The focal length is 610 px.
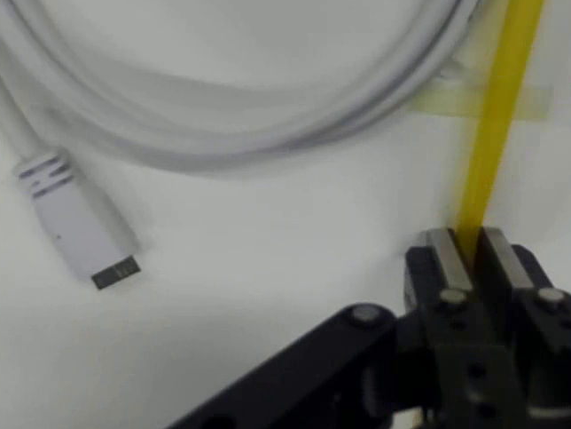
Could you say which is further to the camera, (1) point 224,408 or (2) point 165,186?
(2) point 165,186

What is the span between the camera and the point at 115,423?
0.193m

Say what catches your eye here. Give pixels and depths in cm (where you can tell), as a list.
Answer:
- coiled white cable [222,151]
- narrow yellow strip [518,45]: 13.9 cm

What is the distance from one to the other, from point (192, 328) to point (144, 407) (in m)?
0.032

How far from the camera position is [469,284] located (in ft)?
0.430

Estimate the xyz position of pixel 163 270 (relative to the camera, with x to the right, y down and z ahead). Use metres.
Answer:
(-0.033, 0.015, 0.171)

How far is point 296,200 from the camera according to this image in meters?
0.162

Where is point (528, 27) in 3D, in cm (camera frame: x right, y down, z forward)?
(5.8, -4.4, 13.7)

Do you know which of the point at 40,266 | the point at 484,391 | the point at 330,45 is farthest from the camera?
the point at 40,266

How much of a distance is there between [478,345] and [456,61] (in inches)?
2.87

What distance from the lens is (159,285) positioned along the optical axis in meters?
0.173

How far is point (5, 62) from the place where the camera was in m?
0.150

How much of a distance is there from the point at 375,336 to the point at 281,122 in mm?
64

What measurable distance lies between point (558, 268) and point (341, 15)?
0.094 meters

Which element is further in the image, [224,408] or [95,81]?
[95,81]

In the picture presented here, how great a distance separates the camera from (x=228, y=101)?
152mm

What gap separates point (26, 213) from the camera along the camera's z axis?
165 millimetres

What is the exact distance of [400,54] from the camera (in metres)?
0.145
